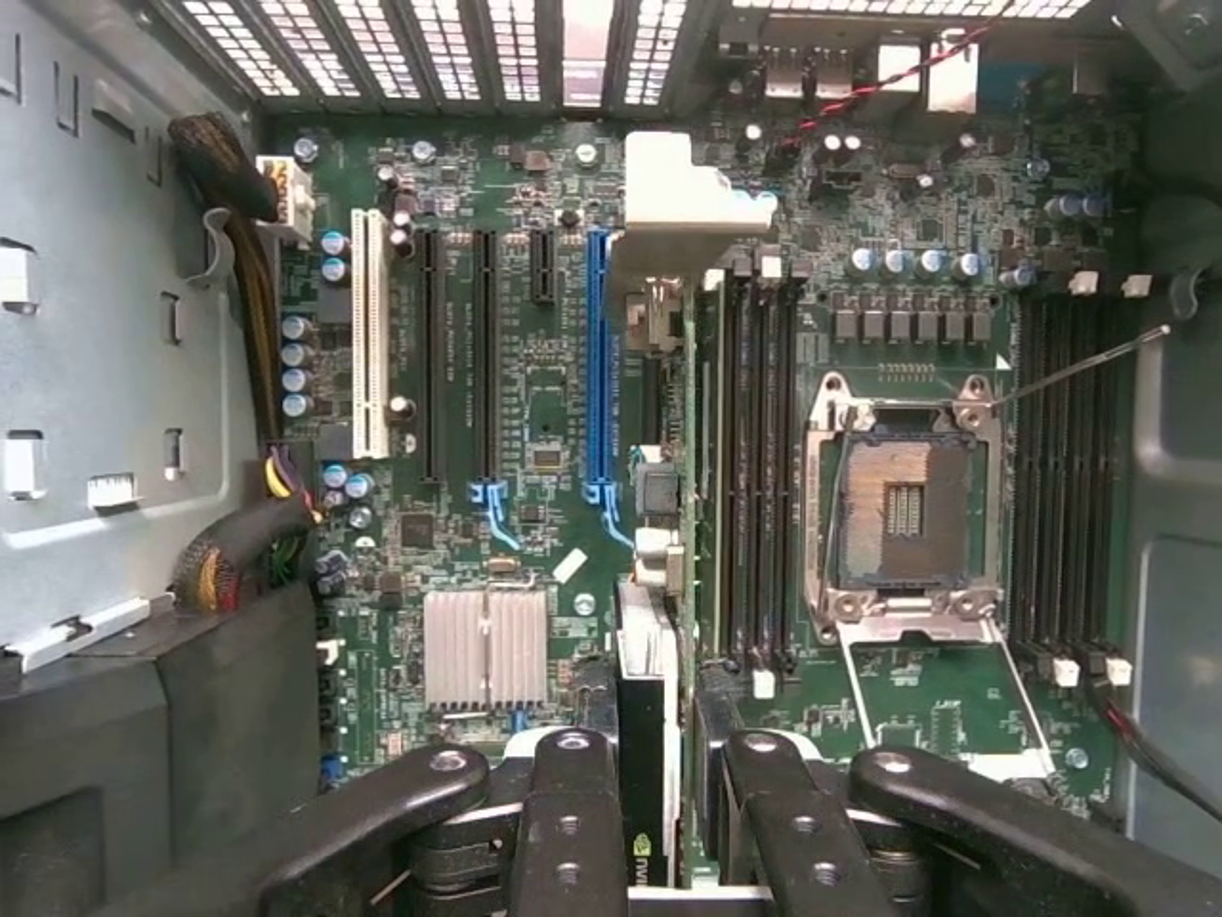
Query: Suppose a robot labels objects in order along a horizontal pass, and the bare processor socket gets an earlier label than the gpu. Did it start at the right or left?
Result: right
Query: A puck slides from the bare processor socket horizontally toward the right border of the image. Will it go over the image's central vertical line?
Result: no
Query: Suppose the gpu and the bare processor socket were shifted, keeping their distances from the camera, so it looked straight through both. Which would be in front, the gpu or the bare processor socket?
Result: the gpu
